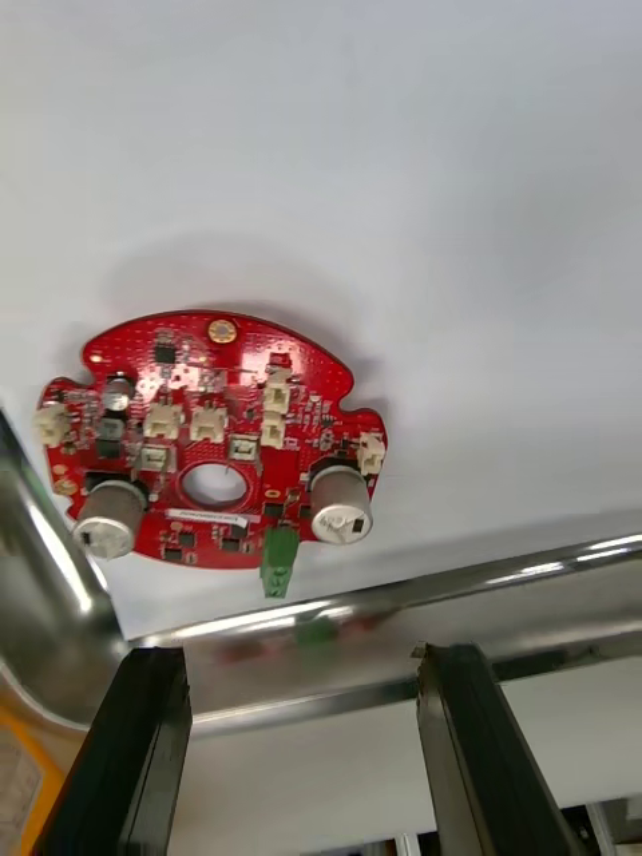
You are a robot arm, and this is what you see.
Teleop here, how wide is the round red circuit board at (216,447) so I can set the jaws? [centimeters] Approximately 9.1 centimeters
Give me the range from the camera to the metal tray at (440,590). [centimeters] Approximately 17.2 centimeters
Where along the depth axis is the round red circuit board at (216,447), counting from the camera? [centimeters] Approximately 14.0 centimeters
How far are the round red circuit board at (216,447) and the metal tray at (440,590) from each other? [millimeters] Approximately 90 millimeters
